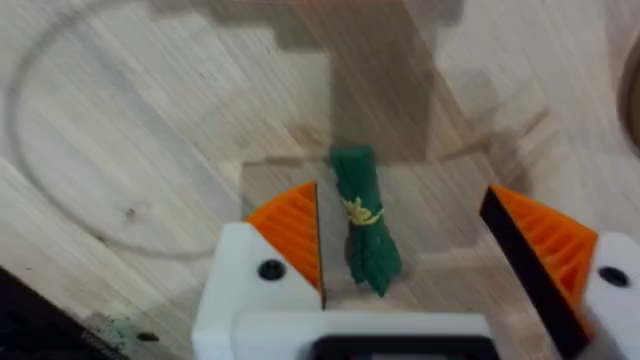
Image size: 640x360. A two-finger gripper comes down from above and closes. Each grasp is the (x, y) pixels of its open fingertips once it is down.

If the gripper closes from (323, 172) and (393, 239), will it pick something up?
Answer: No

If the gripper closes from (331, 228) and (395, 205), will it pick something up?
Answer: Yes

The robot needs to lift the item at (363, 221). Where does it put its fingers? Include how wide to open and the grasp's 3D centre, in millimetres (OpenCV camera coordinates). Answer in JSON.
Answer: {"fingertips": [[330, 223], [398, 209]], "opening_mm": 45, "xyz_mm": [31, 21, 234]}

